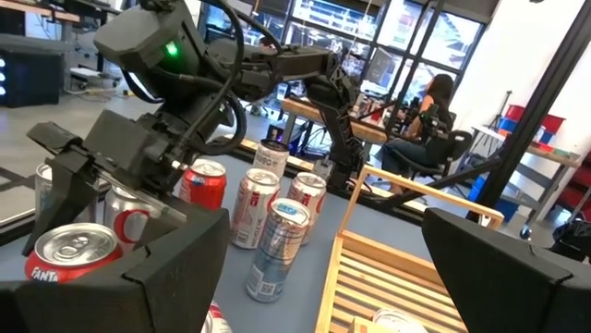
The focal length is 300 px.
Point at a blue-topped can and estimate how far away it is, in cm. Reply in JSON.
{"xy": [288, 217], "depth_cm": 36.2}
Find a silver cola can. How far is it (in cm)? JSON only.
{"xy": [259, 184], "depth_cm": 45.7}
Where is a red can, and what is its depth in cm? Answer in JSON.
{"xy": [77, 248], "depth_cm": 23.4}
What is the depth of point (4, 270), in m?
0.330
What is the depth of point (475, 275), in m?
0.079
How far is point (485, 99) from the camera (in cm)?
362.1
